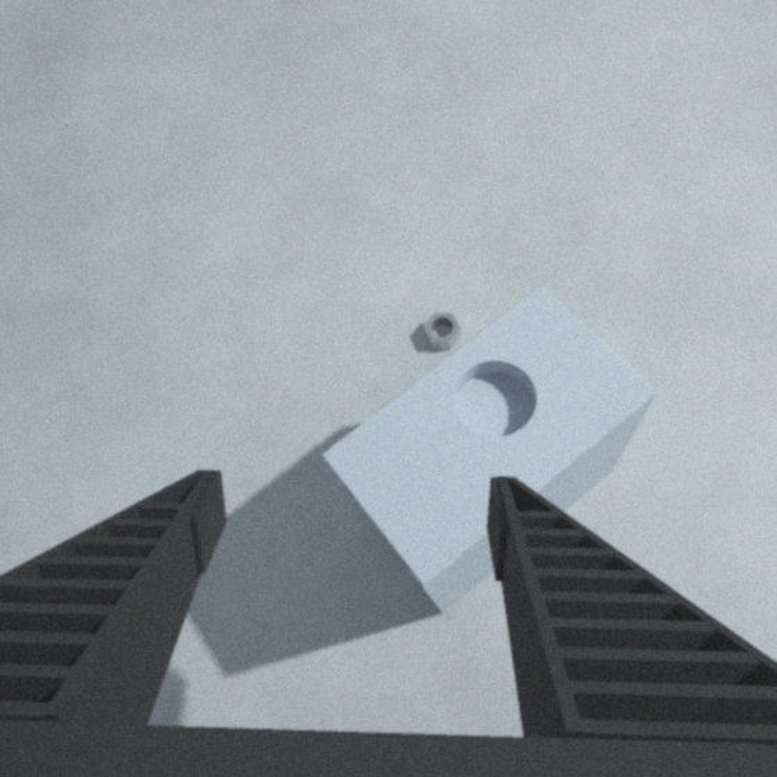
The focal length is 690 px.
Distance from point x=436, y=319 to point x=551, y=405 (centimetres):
10.1 centimeters
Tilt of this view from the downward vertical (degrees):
24°
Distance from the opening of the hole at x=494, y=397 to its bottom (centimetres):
0.8 centimeters
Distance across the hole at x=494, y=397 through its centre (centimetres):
2.2 centimeters
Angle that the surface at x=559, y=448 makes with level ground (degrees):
0°
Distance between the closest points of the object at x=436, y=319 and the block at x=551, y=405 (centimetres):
3.2 centimeters
